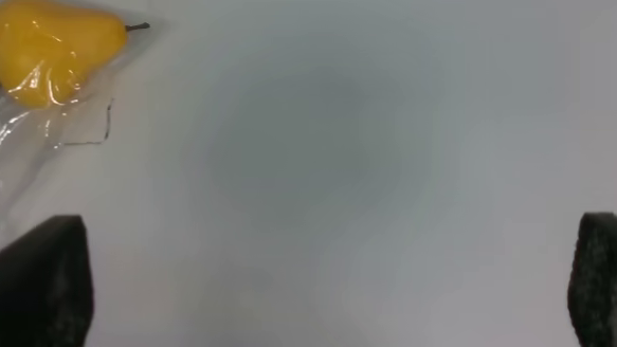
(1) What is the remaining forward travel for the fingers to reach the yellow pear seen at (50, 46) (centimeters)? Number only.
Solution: 31.4
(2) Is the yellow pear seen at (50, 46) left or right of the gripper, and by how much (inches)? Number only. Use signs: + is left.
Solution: 6.9
